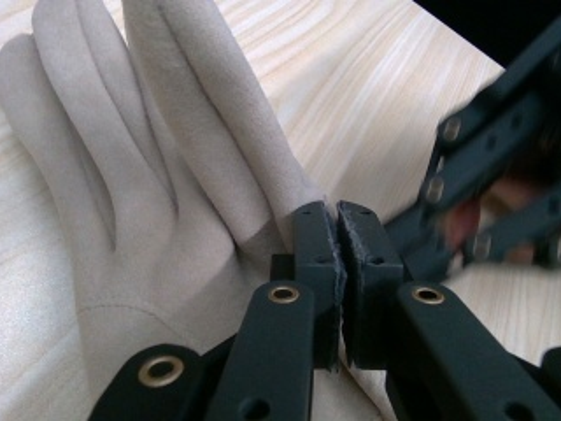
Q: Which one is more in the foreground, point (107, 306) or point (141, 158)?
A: Point (107, 306).
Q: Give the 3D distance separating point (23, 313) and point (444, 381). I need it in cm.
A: That's roughly 11.8 centimetres.
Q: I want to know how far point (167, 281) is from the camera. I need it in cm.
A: That's 11.0 centimetres.
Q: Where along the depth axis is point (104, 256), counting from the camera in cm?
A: Its depth is about 10.9 centimetres.
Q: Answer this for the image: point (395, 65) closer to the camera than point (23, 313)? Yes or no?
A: No.
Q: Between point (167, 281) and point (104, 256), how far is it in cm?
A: It comes to 1.9 centimetres.
